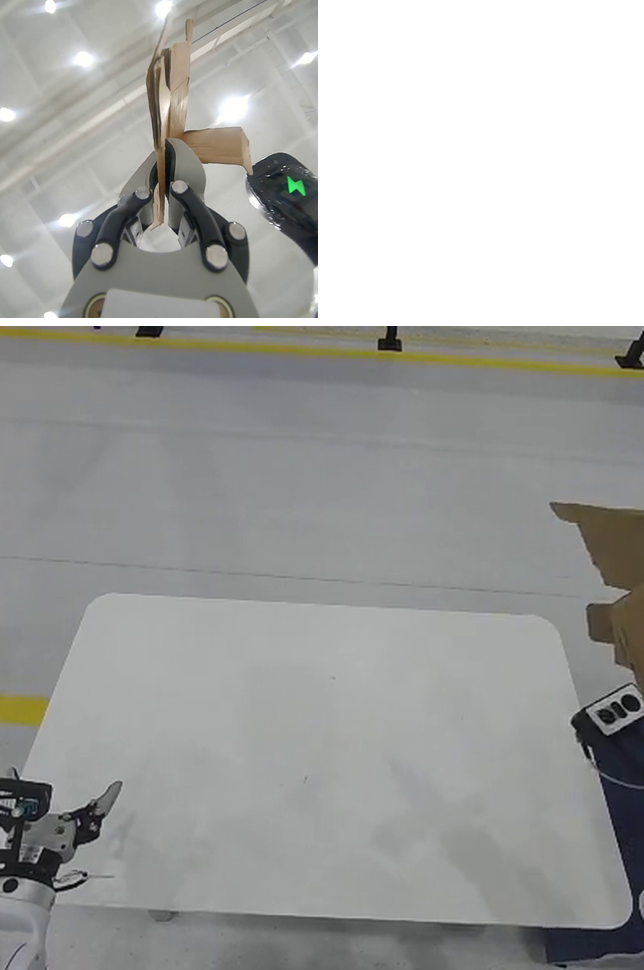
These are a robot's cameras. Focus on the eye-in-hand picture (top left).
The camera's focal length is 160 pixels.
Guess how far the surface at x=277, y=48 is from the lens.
The surface at x=277, y=48 appears at a camera distance of 358.7 cm.

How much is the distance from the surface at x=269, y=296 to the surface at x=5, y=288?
A straight line from the surface at x=269, y=296 to the surface at x=5, y=288 would be 683.4 cm long.

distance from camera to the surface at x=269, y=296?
The surface at x=269, y=296 is at a depth of 380.3 cm.

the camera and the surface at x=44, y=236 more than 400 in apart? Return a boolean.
False

